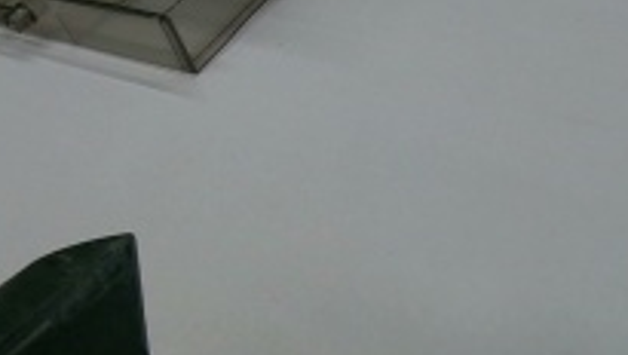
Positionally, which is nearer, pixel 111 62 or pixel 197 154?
pixel 197 154

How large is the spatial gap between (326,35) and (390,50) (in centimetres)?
3.5

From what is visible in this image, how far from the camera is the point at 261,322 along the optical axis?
0.207 meters

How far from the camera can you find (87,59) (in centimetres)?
33.9

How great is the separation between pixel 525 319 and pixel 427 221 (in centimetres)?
4.9

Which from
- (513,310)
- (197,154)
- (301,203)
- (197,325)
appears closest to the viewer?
(513,310)

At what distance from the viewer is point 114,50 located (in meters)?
0.331

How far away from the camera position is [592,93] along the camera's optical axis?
24.6 centimetres

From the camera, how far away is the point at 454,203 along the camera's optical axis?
0.733 feet

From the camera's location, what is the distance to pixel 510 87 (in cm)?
25.9

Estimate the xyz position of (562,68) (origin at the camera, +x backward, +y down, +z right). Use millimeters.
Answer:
(-261, -44, 100)

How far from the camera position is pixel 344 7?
0.325 meters

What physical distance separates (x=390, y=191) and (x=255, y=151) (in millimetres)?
60

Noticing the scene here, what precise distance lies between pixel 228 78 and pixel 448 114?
103mm

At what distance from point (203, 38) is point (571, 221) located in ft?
0.601

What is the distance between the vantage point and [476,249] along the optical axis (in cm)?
20.8

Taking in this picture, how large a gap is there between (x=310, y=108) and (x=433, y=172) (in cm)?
6.5

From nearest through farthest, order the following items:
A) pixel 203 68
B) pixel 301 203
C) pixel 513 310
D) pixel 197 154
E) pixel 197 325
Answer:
pixel 513 310 → pixel 197 325 → pixel 301 203 → pixel 197 154 → pixel 203 68

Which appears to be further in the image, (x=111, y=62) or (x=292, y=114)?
(x=111, y=62)

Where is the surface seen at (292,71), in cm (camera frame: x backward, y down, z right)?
(-29.7, -4.6, -0.8)

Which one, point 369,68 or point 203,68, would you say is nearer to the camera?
point 369,68

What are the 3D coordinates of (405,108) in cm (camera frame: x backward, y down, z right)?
(-26.3, -2.7, 3.7)

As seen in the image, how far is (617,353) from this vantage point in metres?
0.172
